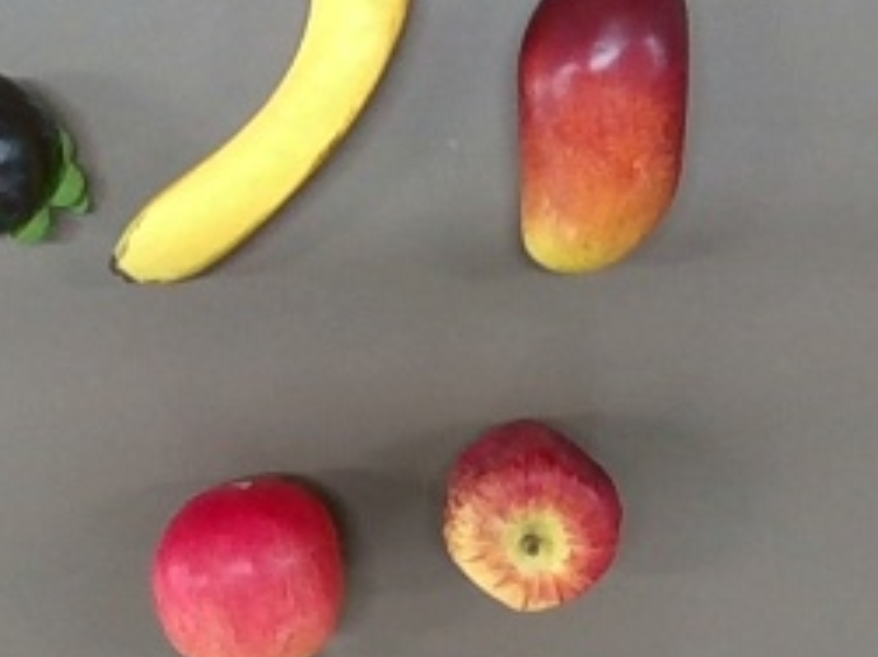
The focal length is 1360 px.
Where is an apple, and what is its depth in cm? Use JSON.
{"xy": [529, 508], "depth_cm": 51.6}
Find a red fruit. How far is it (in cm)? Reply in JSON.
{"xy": [250, 592], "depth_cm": 52.2}
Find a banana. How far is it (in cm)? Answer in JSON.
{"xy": [243, 183], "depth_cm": 51.1}
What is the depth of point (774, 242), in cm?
55.3
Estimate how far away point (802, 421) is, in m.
0.572
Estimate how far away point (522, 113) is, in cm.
50.2
